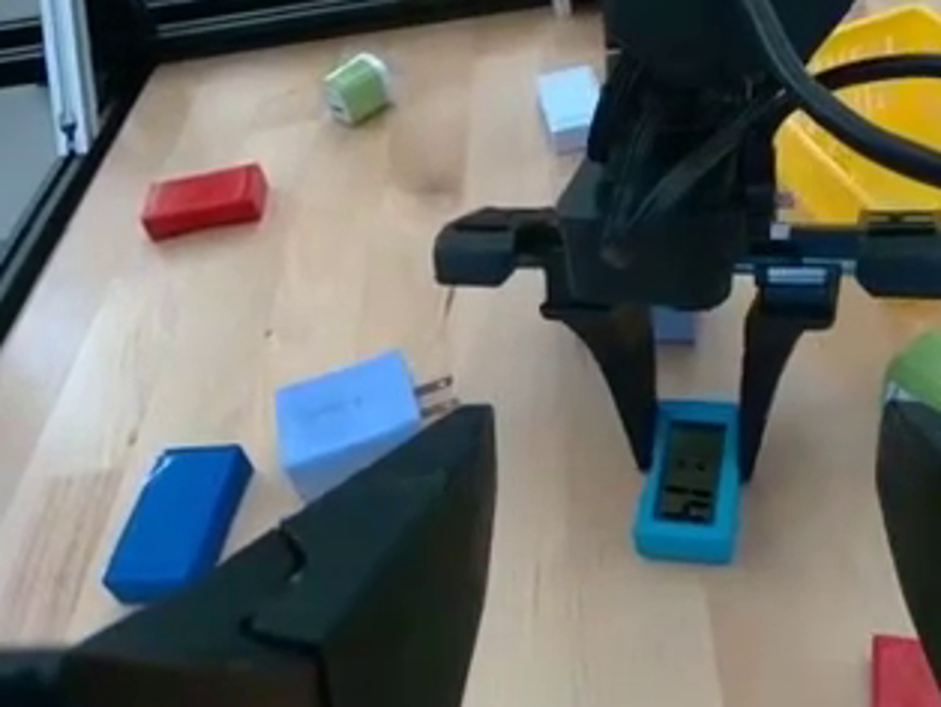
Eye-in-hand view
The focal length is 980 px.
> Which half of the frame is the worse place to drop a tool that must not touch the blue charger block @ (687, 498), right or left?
right
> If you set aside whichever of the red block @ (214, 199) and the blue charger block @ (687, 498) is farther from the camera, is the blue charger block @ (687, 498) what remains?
yes
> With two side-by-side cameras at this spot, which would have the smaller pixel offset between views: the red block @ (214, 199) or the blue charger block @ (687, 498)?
the red block
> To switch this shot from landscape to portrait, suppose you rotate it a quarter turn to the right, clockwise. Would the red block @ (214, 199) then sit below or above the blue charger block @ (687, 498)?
above
